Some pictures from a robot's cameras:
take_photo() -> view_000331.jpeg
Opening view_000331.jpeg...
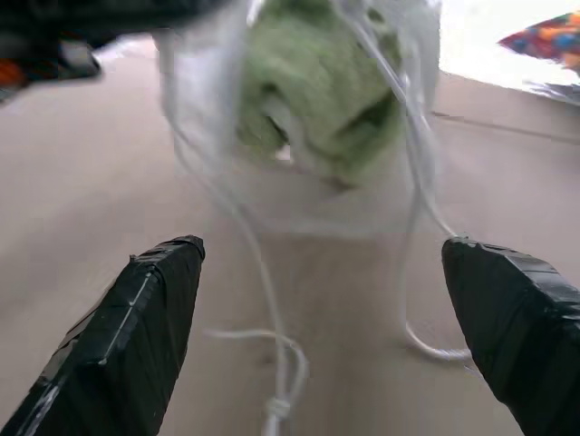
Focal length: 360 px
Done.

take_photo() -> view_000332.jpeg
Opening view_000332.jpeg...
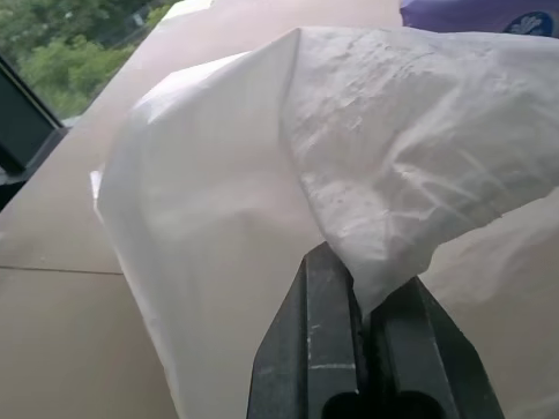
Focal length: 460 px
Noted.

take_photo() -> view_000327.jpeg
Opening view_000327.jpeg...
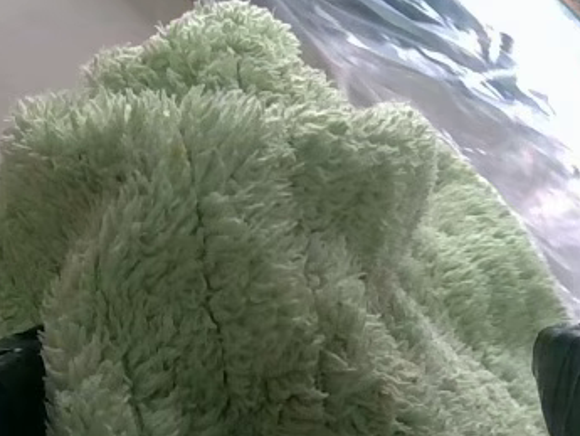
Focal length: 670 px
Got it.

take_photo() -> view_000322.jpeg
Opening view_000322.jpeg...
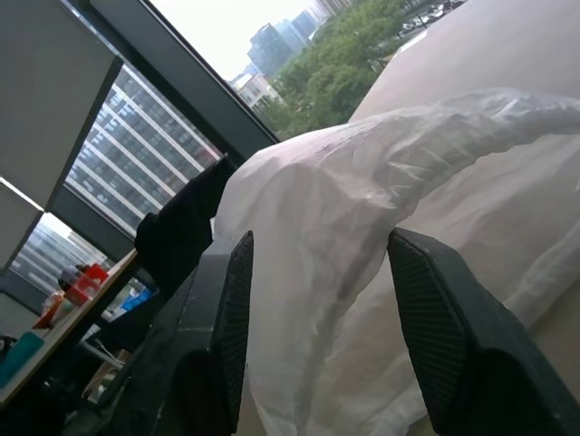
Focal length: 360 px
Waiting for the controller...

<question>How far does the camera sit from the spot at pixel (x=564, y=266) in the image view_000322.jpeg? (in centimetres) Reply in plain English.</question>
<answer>Seen from the camera, the spot at pixel (x=564, y=266) in the image view_000322.jpeg lies at a depth of 12.1 cm.</answer>
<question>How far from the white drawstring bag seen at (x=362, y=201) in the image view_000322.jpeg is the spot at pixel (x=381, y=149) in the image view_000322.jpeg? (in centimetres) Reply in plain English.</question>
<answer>distance from the spot at pixel (x=381, y=149) in the image view_000322.jpeg to the white drawstring bag seen at (x=362, y=201) in the image view_000322.jpeg is roughly 2.2 cm</answer>
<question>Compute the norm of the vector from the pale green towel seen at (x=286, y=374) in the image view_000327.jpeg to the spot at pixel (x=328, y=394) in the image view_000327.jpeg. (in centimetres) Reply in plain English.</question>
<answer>The 3D distance between the pale green towel seen at (x=286, y=374) in the image view_000327.jpeg and the spot at pixel (x=328, y=394) in the image view_000327.jpeg comes to 0.7 cm.</answer>
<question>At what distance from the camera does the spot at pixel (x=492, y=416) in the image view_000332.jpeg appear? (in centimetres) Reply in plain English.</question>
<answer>Measured from the camera, the spot at pixel (x=492, y=416) in the image view_000332.jpeg is 5.5 cm away.</answer>
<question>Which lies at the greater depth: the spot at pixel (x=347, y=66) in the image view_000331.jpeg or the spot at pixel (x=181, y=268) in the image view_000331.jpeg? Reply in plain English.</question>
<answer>Of the spot at pixel (x=347, y=66) in the image view_000331.jpeg and the spot at pixel (x=181, y=268) in the image view_000331.jpeg, the more distant from the viewpoint is the spot at pixel (x=347, y=66) in the image view_000331.jpeg.</answer>
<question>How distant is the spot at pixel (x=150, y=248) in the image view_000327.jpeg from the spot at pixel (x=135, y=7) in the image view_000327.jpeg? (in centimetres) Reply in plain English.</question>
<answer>In the real scene, the spot at pixel (x=135, y=7) in the image view_000327.jpeg and the spot at pixel (x=150, y=248) in the image view_000327.jpeg are separated by 12.4 cm, point to point.</answer>
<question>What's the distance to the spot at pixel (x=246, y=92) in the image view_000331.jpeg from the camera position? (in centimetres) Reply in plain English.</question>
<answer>From the lens, the spot at pixel (x=246, y=92) in the image view_000331.jpeg is about 15.8 cm away.</answer>
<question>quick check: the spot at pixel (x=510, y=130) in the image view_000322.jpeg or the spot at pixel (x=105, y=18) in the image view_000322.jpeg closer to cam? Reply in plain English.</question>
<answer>Out of the spot at pixel (x=510, y=130) in the image view_000322.jpeg and the spot at pixel (x=105, y=18) in the image view_000322.jpeg, closest to the camera is the spot at pixel (x=510, y=130) in the image view_000322.jpeg.</answer>
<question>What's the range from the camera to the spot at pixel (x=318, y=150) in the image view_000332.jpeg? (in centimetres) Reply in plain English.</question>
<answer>Along the camera's viewing axis, the spot at pixel (x=318, y=150) in the image view_000332.jpeg is 9.3 cm out.</answer>
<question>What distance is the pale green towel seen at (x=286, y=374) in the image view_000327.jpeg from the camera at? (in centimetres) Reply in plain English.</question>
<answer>The distance from the camera to the pale green towel seen at (x=286, y=374) in the image view_000327.jpeg is 8.0 cm.</answer>
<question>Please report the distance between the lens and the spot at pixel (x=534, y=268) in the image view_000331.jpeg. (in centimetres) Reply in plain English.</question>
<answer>The spot at pixel (x=534, y=268) in the image view_000331.jpeg appears at a camera distance of 7.0 cm.</answer>
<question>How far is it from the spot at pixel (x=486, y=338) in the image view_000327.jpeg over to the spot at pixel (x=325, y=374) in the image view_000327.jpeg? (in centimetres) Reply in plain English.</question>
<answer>The spot at pixel (x=486, y=338) in the image view_000327.jpeg and the spot at pixel (x=325, y=374) in the image view_000327.jpeg sit about 6.2 cm from each other.</answer>
